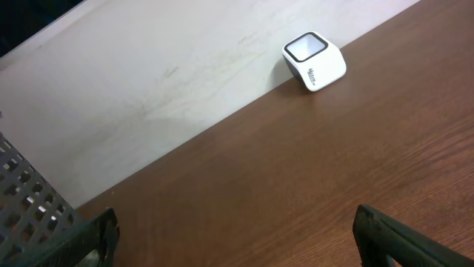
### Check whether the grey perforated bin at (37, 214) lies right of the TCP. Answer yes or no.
No

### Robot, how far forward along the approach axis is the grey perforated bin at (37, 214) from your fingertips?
About 17.0 cm

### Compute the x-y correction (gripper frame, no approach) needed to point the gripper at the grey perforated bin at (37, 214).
Left: 27.1 cm / down: 16.7 cm

